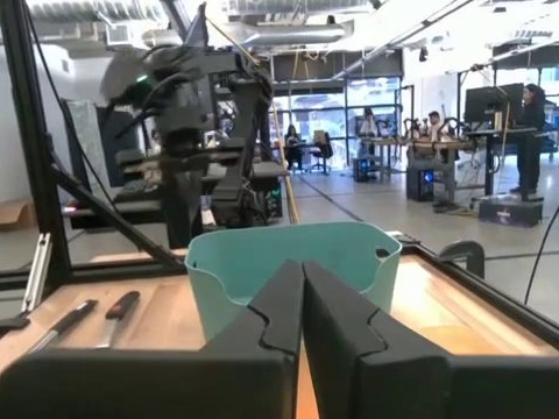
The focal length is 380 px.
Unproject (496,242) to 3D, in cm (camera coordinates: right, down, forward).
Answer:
(184.9, 28.3, 323.7)

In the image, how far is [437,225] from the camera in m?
3.843

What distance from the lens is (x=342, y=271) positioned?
1.960ft

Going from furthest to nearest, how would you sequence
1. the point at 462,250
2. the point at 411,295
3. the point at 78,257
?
the point at 78,257 > the point at 462,250 > the point at 411,295

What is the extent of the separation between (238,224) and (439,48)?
5.608m

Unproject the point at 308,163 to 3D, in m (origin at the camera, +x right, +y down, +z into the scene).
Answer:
(0.435, -0.711, 5.848)

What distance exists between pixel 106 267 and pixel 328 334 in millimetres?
793

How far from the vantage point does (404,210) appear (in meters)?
4.477

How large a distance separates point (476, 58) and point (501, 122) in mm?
1690

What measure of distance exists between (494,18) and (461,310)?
5.816m

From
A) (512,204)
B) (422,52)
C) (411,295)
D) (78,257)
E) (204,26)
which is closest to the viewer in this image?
(411,295)

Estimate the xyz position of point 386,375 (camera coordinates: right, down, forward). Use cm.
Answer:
(1.4, 2.2, 5.0)

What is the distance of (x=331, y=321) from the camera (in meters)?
0.072

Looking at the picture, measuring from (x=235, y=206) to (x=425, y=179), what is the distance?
459.9 cm

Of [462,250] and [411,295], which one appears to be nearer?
[411,295]

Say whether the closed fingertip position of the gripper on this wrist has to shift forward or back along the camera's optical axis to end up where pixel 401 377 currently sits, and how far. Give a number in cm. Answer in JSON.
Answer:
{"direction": "back", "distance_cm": 6.4}

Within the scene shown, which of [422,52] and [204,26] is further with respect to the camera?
[422,52]

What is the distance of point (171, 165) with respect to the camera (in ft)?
1.745

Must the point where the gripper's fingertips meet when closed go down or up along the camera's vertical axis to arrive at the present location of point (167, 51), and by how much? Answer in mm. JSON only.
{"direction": "up", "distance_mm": 259}

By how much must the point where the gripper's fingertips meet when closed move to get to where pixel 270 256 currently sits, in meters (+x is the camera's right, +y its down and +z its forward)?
(-0.022, 0.056, 0.490)

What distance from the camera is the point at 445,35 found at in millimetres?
5228

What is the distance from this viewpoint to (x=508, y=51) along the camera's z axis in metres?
5.182

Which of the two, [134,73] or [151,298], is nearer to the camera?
[134,73]

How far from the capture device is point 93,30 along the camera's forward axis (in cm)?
441.2

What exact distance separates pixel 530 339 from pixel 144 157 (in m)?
0.554

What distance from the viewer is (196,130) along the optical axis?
1.767 ft

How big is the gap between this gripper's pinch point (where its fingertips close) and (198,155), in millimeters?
470
